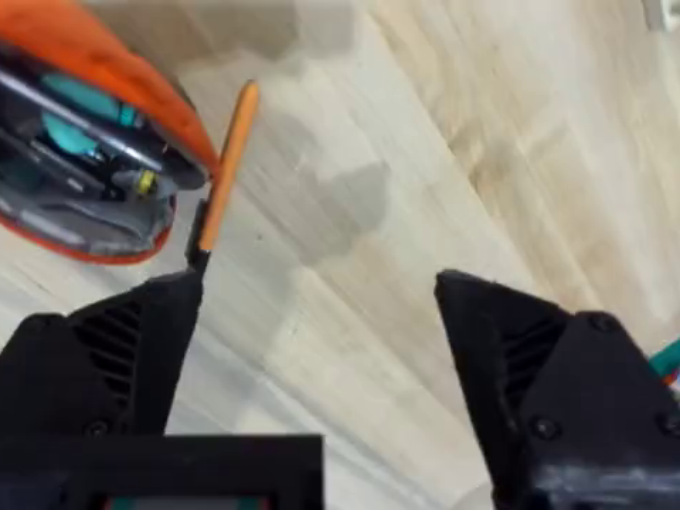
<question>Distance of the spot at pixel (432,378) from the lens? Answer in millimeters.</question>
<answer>485 mm.</answer>
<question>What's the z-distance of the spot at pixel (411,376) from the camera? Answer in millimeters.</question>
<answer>The camera is 475 mm from the spot at pixel (411,376).</answer>
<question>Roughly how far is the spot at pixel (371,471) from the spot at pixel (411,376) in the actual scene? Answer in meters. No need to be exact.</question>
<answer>~0.11 m</answer>
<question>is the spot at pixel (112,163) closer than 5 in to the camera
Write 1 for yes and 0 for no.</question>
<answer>0</answer>
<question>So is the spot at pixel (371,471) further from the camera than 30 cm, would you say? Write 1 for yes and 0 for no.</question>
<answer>1</answer>
